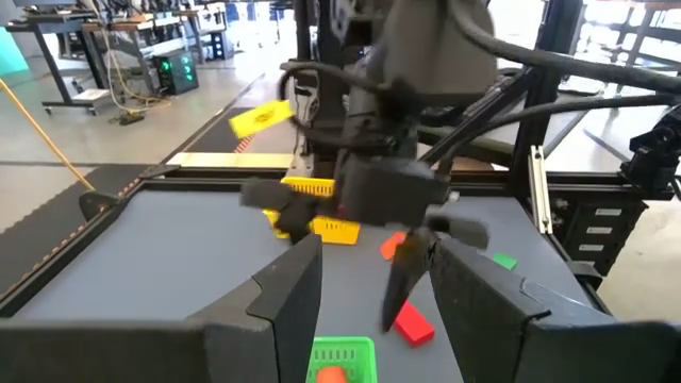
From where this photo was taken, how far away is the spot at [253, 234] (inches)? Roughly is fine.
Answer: 22 in.
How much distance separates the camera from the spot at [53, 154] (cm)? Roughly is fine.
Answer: 278 cm.
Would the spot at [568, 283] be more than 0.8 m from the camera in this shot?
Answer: No.
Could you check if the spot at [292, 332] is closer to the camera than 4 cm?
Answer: No.
